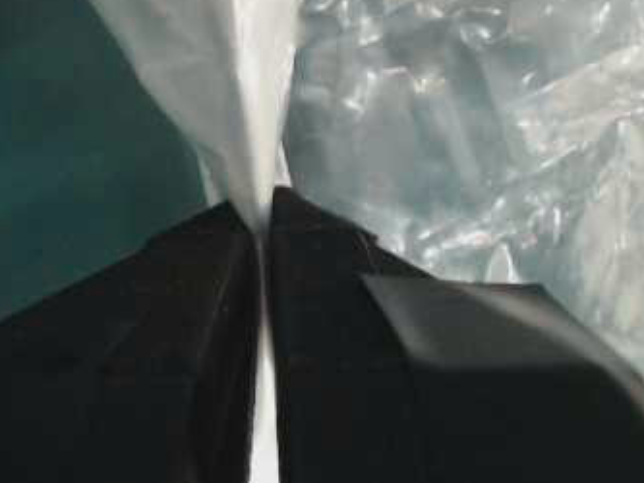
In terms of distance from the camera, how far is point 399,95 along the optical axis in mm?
184

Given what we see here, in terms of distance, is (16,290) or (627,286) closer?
(16,290)

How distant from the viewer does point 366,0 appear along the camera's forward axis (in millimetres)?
179

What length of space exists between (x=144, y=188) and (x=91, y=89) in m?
0.01

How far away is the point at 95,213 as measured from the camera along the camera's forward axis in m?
0.15

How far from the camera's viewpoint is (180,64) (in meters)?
0.16

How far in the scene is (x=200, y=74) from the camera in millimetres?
164

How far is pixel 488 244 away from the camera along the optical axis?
19.5 centimetres

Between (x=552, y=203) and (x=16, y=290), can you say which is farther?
(x=552, y=203)

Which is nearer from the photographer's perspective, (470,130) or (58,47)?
(58,47)

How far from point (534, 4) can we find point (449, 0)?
0.050ft

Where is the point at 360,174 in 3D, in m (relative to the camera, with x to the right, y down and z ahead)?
(0.006, -0.010, 0.184)

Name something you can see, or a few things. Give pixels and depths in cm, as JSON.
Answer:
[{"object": "crinkled bag", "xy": [573, 37], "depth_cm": 19.4}]

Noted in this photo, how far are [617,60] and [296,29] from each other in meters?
0.06

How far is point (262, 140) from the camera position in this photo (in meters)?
0.16

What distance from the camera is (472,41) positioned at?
187mm

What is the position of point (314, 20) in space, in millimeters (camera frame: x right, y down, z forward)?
(-1, -32, 175)
